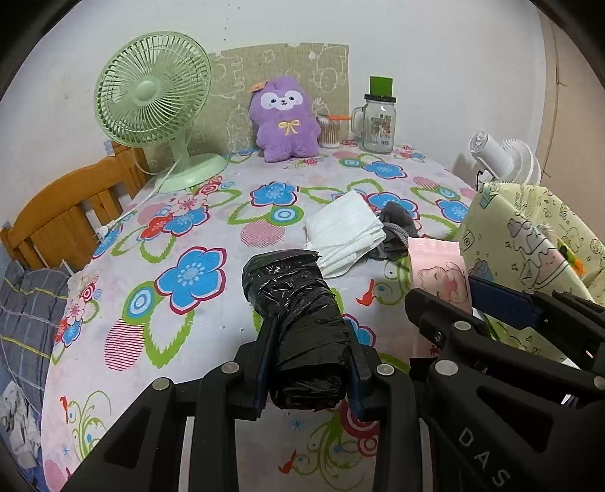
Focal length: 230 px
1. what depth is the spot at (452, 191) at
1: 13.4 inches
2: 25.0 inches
1
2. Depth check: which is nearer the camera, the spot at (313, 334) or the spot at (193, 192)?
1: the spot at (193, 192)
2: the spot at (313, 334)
2
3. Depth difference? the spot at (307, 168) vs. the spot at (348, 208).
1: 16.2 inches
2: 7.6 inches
2
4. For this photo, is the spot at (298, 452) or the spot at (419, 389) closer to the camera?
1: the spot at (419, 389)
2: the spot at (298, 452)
1
